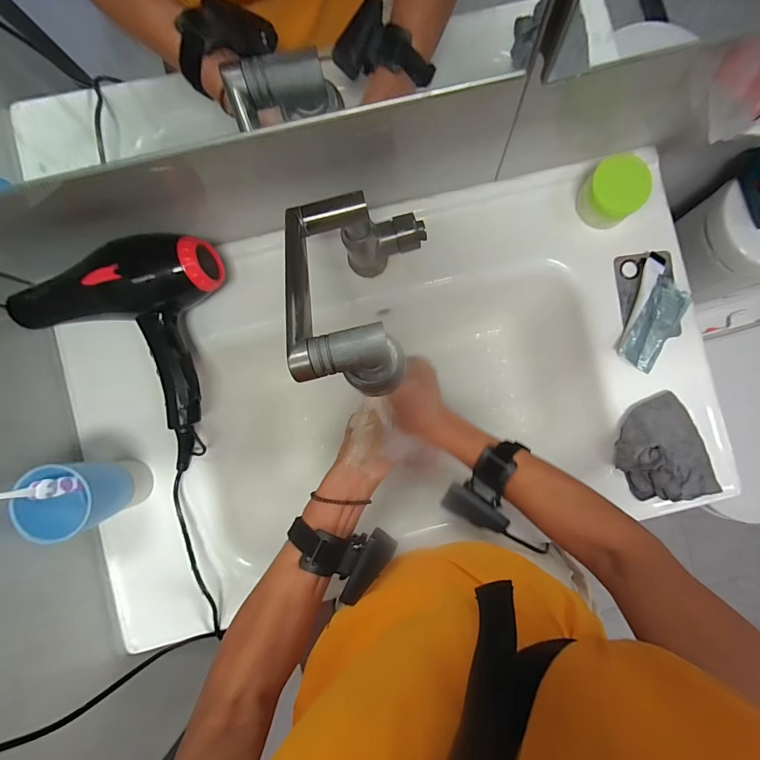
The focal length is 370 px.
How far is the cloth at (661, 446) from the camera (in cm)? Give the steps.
Edge pixels: (638, 402), (678, 502)
Physical size ≈ 13.3 cm
Size in the image = √((678 - 638)² + (502 - 402)²) = 108 px
Distance from the camera = focal length × physical size / size in the image = 370 × 13.3 / 108 = 45.6 cm
